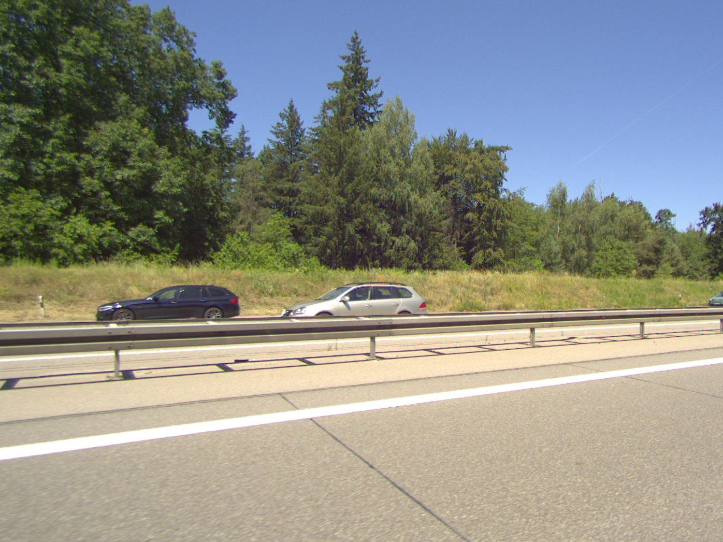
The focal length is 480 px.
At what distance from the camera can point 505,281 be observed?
121 feet

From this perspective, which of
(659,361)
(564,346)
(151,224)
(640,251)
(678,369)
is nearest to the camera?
(678,369)

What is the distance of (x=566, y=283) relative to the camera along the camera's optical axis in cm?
3987

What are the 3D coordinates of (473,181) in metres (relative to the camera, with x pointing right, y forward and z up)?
(14.48, 60.10, 11.03)

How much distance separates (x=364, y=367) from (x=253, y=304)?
1286cm

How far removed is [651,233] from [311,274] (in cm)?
5466

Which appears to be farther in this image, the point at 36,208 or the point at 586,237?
the point at 586,237

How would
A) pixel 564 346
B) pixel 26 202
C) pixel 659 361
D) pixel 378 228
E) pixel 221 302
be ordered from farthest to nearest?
pixel 378 228
pixel 26 202
pixel 221 302
pixel 564 346
pixel 659 361

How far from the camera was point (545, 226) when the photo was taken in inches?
2367

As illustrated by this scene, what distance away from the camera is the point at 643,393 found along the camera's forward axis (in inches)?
227

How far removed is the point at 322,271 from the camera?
31649mm

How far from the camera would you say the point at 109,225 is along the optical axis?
108ft

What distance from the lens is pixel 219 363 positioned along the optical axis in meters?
7.68

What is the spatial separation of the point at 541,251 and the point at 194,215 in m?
38.7

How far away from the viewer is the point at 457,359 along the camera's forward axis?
8.04 m

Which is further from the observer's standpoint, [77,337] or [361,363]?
[361,363]

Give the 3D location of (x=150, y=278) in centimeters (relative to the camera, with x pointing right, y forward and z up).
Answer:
(-1126, 2667, -41)

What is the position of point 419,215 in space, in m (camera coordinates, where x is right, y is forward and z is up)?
(6.37, 51.24, 5.77)

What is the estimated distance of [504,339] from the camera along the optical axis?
34.6 ft

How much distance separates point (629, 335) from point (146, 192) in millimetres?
38741

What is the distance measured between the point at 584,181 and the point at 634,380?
61.8 meters

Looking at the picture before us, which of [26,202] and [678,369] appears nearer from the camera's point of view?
[678,369]

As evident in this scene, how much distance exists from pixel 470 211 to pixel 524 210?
10458 mm
